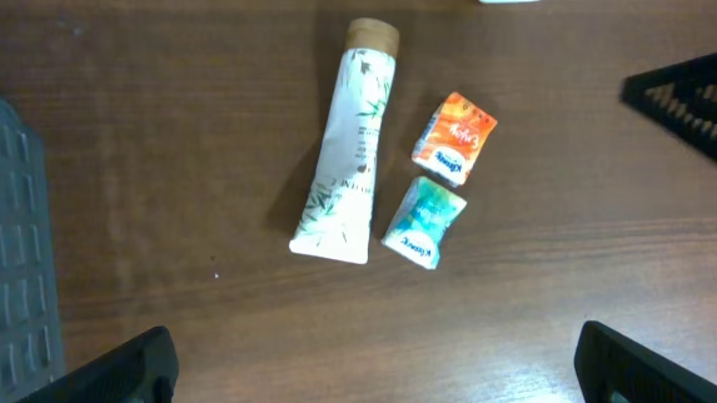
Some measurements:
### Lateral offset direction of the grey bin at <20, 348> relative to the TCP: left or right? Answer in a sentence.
To bring the tool in line with the grey bin at <20, 348>, nudge it left.

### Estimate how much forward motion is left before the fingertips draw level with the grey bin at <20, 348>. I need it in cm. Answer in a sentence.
The forward distance from the fingertips along the approach axis to the grey bin at <20, 348> is 12.3 cm.

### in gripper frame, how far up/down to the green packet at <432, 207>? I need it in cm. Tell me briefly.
Move the gripper 9.1 cm down.

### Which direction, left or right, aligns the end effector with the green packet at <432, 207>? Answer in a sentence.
To reach the green packet at <432, 207>, the hand has to go right.

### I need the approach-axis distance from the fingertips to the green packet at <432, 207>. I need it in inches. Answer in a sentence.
The forward distance from the fingertips along the approach axis to the green packet at <432, 207> is 10.1 in.

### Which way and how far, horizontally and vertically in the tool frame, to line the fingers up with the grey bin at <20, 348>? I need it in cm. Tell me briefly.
Move 23.3 cm left and 12.8 cm down.

